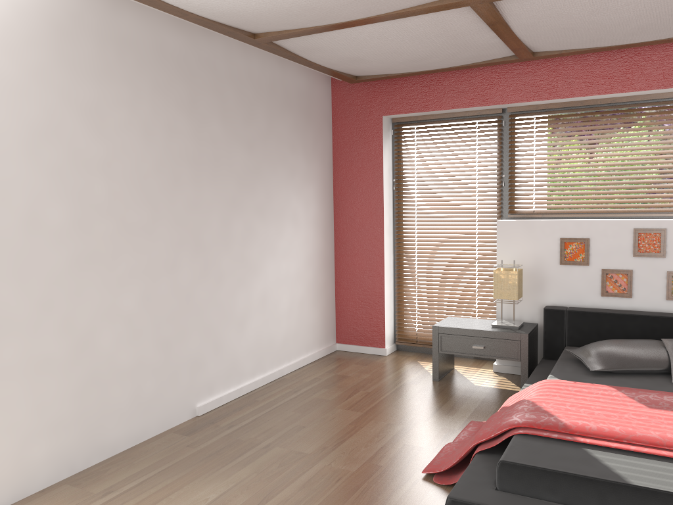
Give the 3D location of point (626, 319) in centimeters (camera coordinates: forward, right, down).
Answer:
(399, 198, 46)

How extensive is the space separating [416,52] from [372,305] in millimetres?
2281

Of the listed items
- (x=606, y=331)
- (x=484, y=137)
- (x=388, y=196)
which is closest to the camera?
(x=606, y=331)

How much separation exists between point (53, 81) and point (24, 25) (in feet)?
0.88

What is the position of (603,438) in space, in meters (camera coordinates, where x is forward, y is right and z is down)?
(2.47, 1.13, 0.79)

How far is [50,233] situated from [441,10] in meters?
2.30

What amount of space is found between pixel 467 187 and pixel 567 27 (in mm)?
1747

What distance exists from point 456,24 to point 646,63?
1640 millimetres

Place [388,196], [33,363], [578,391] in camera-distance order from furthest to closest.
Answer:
[388,196]
[578,391]
[33,363]

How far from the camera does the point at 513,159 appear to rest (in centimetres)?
471

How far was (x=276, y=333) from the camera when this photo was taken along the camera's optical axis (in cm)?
455

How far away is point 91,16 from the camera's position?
2999mm

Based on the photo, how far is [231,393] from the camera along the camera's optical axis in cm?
404

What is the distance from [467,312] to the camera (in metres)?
5.05

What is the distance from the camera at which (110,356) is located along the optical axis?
3150 millimetres

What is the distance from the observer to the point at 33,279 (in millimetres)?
2751

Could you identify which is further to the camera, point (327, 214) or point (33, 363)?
point (327, 214)

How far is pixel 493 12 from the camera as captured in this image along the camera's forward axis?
313cm

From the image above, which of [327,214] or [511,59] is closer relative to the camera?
[511,59]

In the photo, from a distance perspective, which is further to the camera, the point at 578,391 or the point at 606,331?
the point at 606,331

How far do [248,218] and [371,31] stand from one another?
155cm

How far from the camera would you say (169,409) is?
11.7 ft

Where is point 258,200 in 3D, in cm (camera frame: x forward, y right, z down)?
(431, -58, -38)
